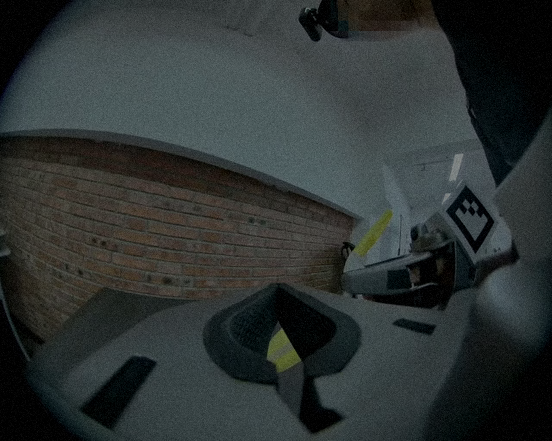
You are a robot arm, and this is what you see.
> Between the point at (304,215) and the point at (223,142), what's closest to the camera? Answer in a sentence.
In the depth comparison of the point at (304,215) and the point at (223,142), the closer one is the point at (223,142).
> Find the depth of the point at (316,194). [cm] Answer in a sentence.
The point at (316,194) appears at a camera distance of 80.0 centimeters.
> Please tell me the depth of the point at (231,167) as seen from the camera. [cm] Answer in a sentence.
As far as I can tell, the point at (231,167) is 57.4 centimeters from the camera.
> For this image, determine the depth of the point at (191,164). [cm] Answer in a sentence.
The camera is separated from the point at (191,164) by 53.6 centimeters.
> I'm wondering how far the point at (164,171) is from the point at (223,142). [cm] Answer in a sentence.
From the point at (223,142) to the point at (164,171) it is 31.3 centimeters.
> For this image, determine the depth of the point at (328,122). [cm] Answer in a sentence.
Along the camera's viewing axis, the point at (328,122) is 92.9 centimeters out.
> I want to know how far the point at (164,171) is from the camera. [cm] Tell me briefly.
The scene depth at the point at (164,171) is 46.8 centimeters.
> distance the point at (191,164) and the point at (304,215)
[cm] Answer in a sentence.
The point at (191,164) and the point at (304,215) sit about 76.5 centimeters from each other.
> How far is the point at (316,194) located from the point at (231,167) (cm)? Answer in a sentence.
A string stretched from the point at (316,194) to the point at (231,167) would measure 52.5 centimeters.
